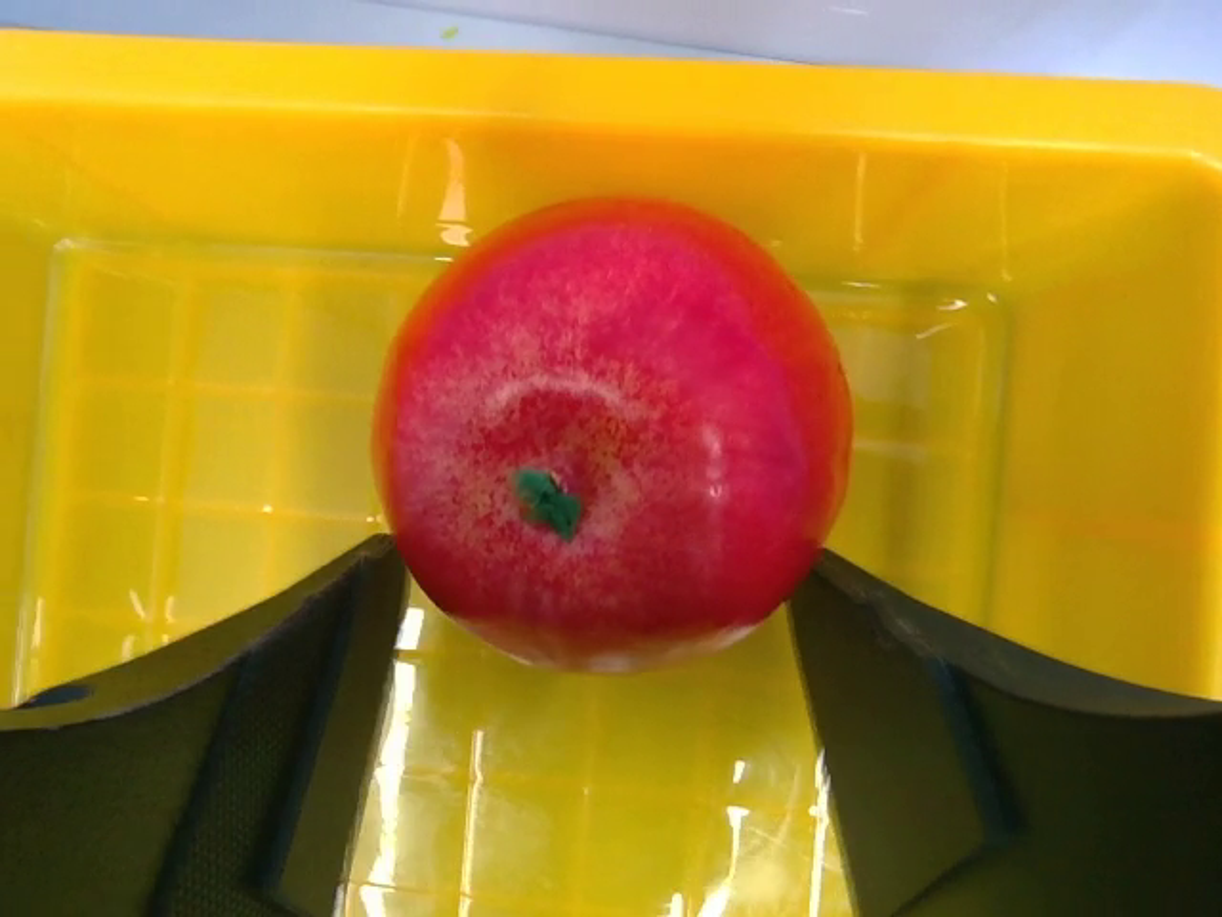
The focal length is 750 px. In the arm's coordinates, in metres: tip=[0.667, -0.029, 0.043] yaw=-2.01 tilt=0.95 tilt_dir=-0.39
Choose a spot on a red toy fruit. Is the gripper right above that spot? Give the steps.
Red toy fruit: at (611, 430)
Where the gripper would land: (595, 554)
Offset right in the picture ≈ 0.007 m
Offset up in the picture ≈ 0.019 m
Picture right, in the arm's axes = (cos(yaw), sin(yaw)) = (cos(-2.01), sin(-2.01)) = (-0.425, -0.905)
Picture up, in the arm's axes = (-sin(yaw), cos(yaw)) = (0.905, -0.425)
Move = offset right × picture right + offset up × picture up = 0.007 × (-0.425, -0.905) + 0.019 × (0.905, -0.425) = (0.014, -0.014) m
Target = tip + move = (0.667, -0.029) + (0.014, -0.014) = (0.681, -0.043) m
Distance to move = √(0.014² + (-0.014)²) = 0.01980 m
Lined up (within 0.02 m)? 0.01980 < 0.02, so yes
